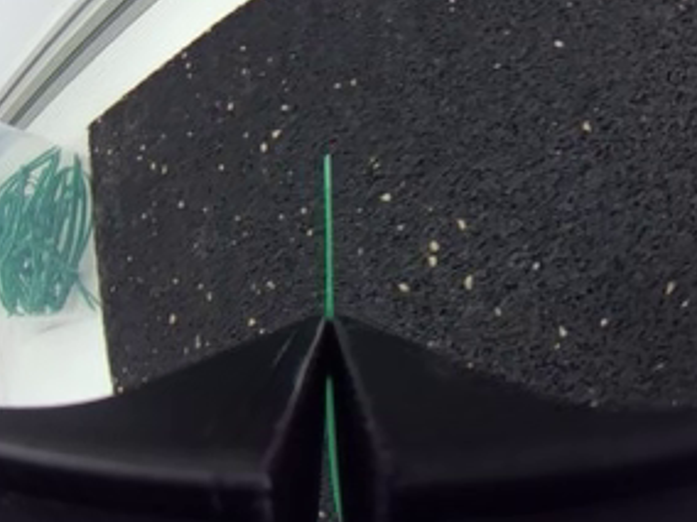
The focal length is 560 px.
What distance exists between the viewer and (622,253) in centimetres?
20.1

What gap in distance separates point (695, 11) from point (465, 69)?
109 mm

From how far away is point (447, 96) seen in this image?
0.806 feet

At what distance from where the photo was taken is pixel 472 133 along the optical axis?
0.239m

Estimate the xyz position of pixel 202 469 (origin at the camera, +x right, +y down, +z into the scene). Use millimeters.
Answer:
(-11, 16, 39)

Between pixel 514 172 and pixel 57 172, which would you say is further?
pixel 57 172

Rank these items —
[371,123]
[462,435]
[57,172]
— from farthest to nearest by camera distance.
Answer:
[57,172] → [371,123] → [462,435]

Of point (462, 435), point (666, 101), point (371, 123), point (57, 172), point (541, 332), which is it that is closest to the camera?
point (462, 435)

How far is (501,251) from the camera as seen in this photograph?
0.757 feet

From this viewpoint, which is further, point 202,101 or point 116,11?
point 116,11

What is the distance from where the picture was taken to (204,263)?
337 millimetres

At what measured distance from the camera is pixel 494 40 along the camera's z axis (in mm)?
232

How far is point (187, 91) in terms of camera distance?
0.356 meters

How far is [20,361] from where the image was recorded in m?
0.533

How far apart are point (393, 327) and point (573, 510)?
0.723 feet

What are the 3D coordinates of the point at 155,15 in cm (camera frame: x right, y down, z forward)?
(-16.0, -19.9, 40.9)

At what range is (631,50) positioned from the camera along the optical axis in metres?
0.196

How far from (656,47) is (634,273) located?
9.2cm

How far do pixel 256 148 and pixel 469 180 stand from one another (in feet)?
0.438

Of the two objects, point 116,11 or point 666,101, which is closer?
point 666,101

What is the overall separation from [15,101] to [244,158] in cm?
37.1

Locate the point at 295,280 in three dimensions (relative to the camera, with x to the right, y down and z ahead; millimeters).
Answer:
(-28, 11, 294)

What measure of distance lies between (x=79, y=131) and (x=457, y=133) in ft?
1.253
